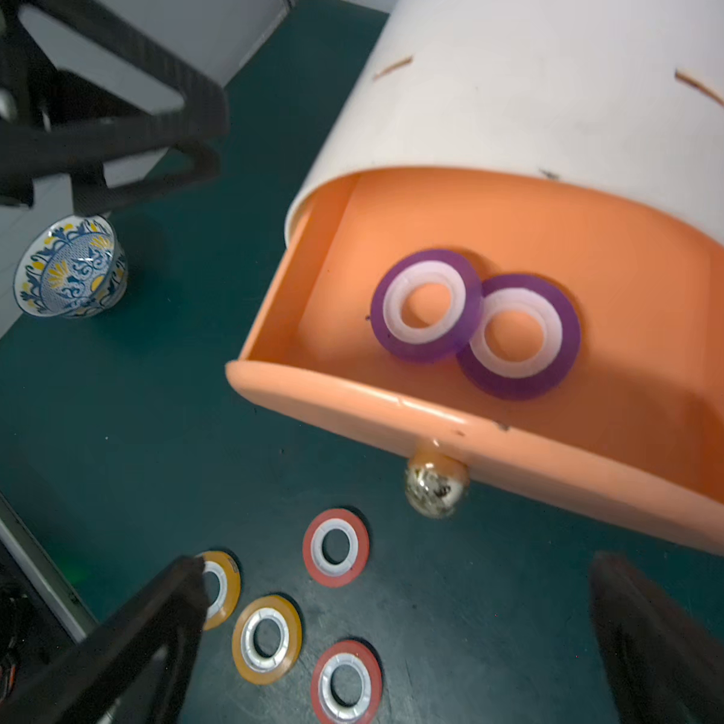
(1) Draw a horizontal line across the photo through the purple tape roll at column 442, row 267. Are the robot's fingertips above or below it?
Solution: Below.
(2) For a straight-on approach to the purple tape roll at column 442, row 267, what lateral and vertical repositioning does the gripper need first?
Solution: Right: 0.9 in, up: 1.5 in.
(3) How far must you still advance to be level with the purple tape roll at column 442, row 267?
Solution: 4.9 in.
